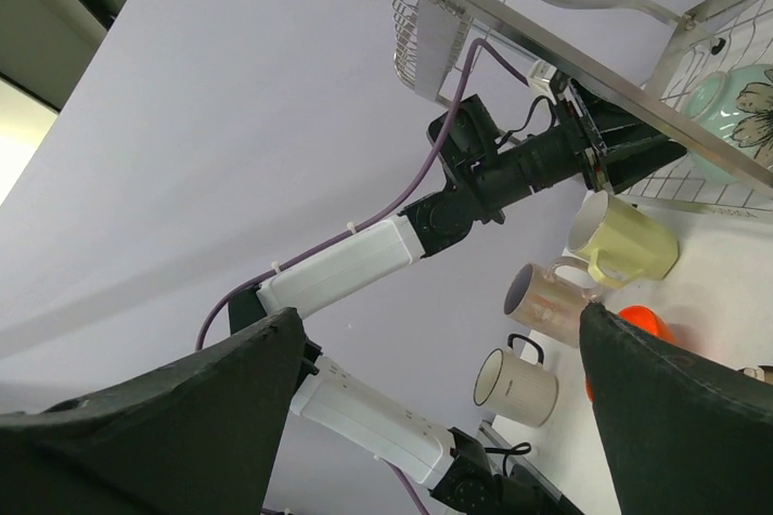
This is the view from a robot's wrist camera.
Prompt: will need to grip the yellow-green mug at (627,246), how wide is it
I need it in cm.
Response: 12.4 cm

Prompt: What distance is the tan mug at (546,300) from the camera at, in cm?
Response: 63.3 cm

